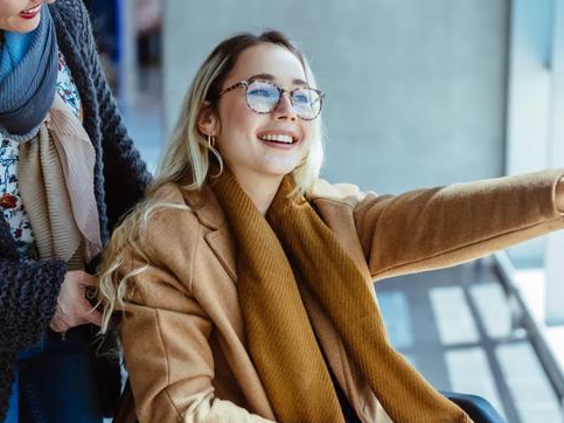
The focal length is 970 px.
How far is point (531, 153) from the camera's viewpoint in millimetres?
5879

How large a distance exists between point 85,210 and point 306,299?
0.44m

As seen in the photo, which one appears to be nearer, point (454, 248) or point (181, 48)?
point (454, 248)

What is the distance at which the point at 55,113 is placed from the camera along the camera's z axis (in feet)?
5.71

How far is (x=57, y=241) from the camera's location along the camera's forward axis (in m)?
1.79

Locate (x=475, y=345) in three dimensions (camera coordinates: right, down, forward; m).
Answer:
(0.90, 0.62, 4.50)

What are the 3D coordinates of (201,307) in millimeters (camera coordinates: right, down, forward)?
(-137, 163, 1664)

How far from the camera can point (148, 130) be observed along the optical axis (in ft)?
39.3

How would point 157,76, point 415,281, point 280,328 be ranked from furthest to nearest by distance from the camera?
point 157,76
point 415,281
point 280,328

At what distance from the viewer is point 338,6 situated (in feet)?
19.2

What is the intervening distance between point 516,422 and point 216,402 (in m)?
2.34

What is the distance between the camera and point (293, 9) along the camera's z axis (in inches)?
230

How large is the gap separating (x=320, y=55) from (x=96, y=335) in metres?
4.30

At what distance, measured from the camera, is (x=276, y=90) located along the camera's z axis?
1.73m

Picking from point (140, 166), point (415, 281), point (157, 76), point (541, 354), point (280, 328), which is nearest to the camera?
point (280, 328)

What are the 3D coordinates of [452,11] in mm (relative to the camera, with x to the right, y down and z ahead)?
(1057, -1241, 5904)

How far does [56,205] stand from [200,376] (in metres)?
0.43

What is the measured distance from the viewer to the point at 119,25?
21.9m

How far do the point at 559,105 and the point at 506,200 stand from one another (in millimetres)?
3007

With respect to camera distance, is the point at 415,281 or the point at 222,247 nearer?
the point at 222,247

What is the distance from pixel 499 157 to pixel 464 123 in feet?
1.07

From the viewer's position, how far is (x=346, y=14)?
5.86 meters

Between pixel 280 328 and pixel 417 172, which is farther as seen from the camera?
pixel 417 172
